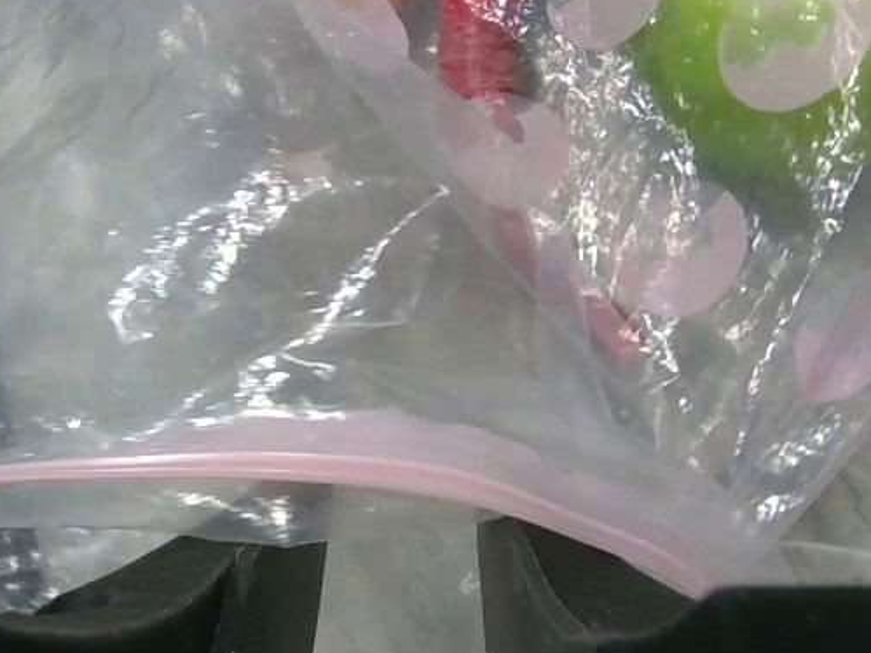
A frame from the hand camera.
Question: Fingertips: closer than 30cm to the green apple? (yes/no)
Answer: yes

